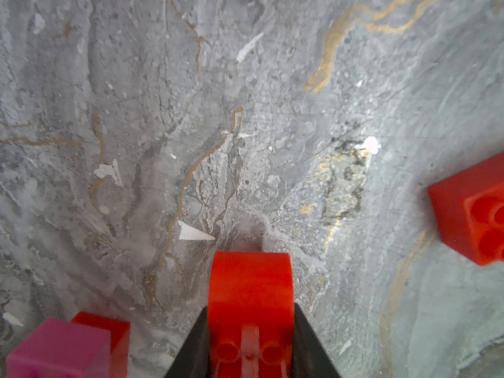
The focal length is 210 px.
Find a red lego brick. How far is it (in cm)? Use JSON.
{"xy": [250, 311], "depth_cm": 7.8}
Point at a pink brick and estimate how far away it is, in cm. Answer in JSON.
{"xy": [65, 349], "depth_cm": 9.4}
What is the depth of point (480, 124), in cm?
9.0
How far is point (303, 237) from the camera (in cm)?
10.7
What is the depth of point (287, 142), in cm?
9.4
